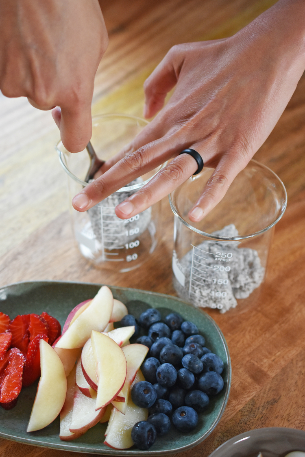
### Distance of the sliced strawberry seen at 33,361 relative to the blueberry seen at 143,435? Tell me briefly.
3.3 inches or so.

### how wide would u say the glass beaker seen at 102,217 is
Tell me briefly.
2.7 inches wide.

### How far away from the viewer does the pile of blueberries seen at 172,375 sit? Tell me briefly.
It's roughly 14.8 inches from the lens.

